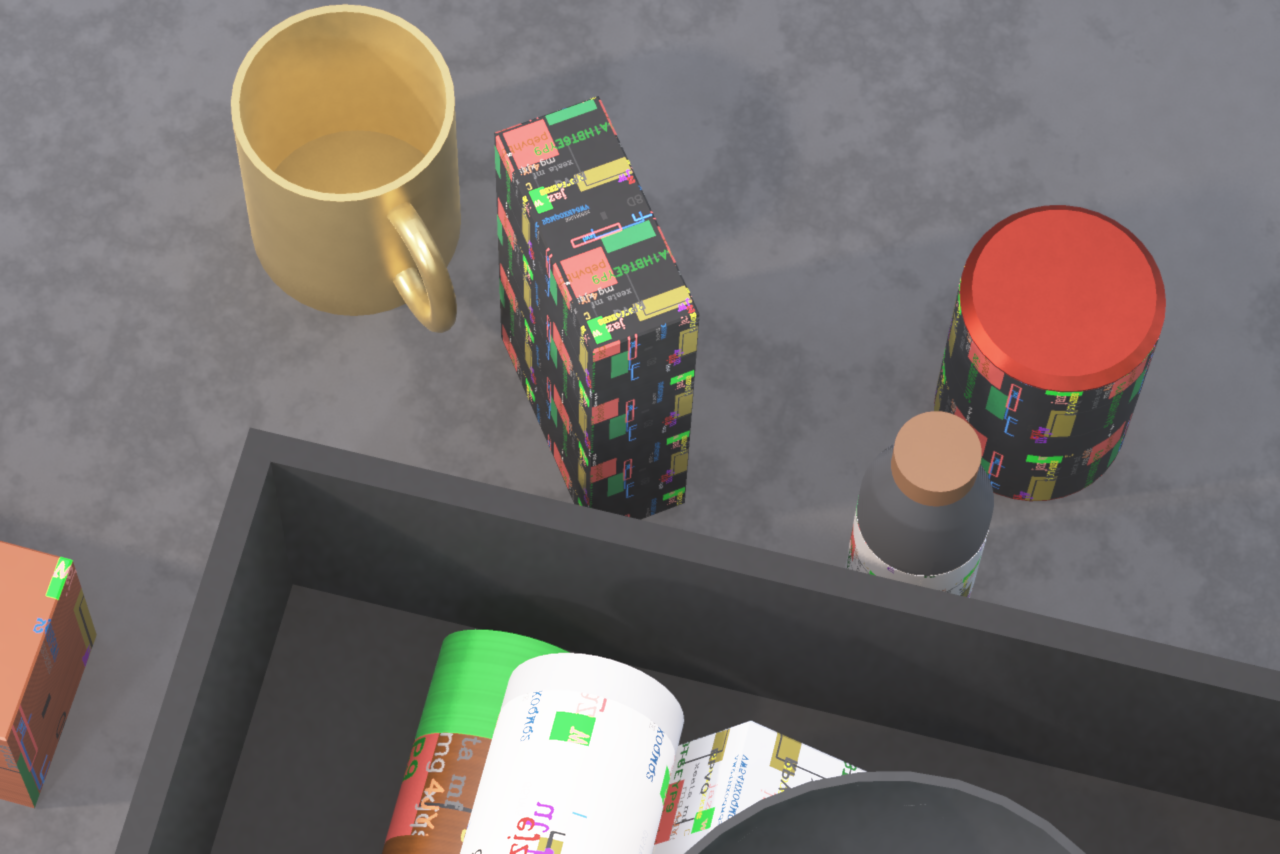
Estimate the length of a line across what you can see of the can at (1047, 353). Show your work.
True size ≈ 7.2 cm
Edges: (950, 324), (1143, 382)
Size in pixels = √((1143 − 950)² + (382 − 324)²) = 202 px
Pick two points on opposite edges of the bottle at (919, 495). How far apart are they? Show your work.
True size ≈ 4.6 cm
Edges: (862, 482), (992, 513)
Size in pixels = √((992 − 862)² + (513 − 482)²) = 134 px
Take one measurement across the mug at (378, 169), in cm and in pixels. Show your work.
True size ≈ 8.0 cm
Edges: (242, 176), (457, 165)
Size in pixels = √((457 − 242)² + (176 − 165)²) = 215 px
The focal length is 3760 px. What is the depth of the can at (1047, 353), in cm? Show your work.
Depth = focal length × true size ÷ size in pixels = 3760 × 7.2 ÷ 202 = 134.0 cm
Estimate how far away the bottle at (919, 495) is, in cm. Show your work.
Depth = focal length × true size ÷ size in pixels = 3760 × 4.6 ÷ 134 = 129.1 cm
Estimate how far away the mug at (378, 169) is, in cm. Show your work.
Depth = focal length × true size ÷ size in pixels = 3760 × 8.0 ÷ 215 = 139.9 cm
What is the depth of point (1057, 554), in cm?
142.1
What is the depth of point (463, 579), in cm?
135.8
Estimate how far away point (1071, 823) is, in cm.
137.6
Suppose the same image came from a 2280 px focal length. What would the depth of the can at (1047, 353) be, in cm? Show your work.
Depth = focal length × true size ÷ size in pixels = 2280 × 7.2 ÷ 202 = 81.3 cm
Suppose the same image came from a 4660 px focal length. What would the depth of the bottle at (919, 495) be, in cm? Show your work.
Depth = focal length × true size ÷ size in pixels = 4660 × 4.6 ÷ 134 = 160.0 cm
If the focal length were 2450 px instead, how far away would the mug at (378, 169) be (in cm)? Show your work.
Depth = focal length × true size ÷ size in pixels = 2450 × 8.0 ÷ 215 = 91.2 cm
